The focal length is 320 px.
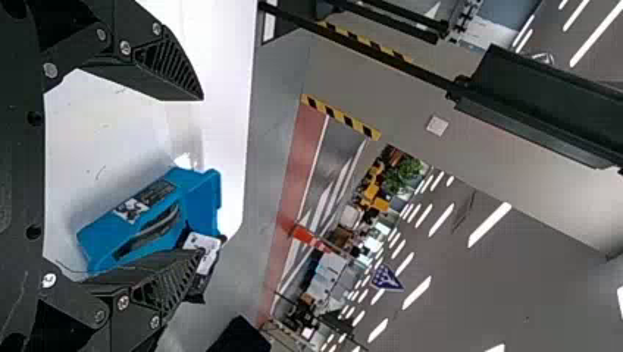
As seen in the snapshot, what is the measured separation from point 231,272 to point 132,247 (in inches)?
135.36

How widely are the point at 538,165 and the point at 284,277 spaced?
558.2 centimetres

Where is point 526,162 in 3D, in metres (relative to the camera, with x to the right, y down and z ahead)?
(1.501, -0.090, 2.203)

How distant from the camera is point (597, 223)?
2.184 metres

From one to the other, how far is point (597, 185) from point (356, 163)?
5590mm

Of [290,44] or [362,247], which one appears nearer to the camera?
[290,44]

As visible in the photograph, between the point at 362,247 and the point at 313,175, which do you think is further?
the point at 362,247

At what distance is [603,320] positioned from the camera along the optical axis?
214.4 centimetres

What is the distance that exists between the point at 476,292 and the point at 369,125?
2.819 m

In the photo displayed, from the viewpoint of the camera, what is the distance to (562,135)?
1348 mm

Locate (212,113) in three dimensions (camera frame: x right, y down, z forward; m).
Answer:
(-0.179, -0.110, 0.570)

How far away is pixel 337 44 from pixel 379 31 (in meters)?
0.361

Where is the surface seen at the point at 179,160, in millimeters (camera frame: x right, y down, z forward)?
(-230, -25, 554)

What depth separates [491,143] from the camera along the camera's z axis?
2.258 meters

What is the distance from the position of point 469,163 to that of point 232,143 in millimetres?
2218

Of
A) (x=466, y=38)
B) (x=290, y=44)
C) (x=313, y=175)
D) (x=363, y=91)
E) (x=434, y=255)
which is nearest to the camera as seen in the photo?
(x=290, y=44)

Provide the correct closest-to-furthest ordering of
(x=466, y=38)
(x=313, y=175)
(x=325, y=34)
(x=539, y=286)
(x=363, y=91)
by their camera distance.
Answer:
(x=325, y=34) < (x=363, y=91) < (x=539, y=286) < (x=313, y=175) < (x=466, y=38)

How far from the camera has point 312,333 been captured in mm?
8498

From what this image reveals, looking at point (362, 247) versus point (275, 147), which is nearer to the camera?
point (275, 147)

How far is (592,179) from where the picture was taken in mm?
2043

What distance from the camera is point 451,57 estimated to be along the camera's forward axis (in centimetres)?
244.8

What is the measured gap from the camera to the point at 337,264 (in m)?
8.969

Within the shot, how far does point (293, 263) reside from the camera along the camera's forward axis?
267.91 inches
